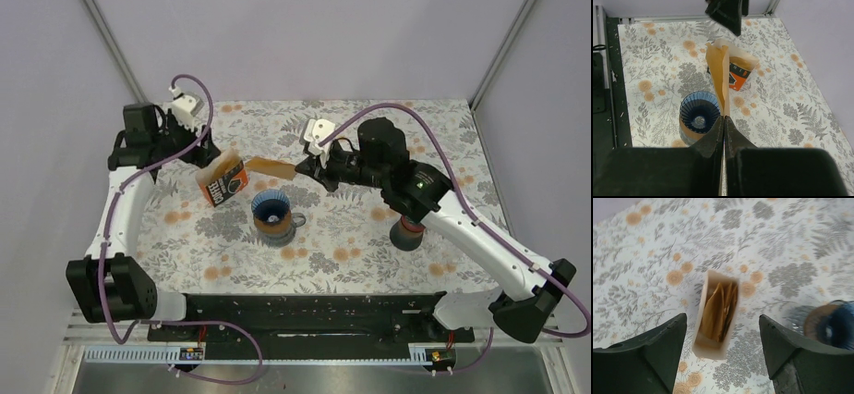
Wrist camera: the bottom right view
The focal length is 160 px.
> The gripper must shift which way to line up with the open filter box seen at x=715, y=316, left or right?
Left.
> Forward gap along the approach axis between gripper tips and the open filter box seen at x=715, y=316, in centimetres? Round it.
Roughly 7cm.
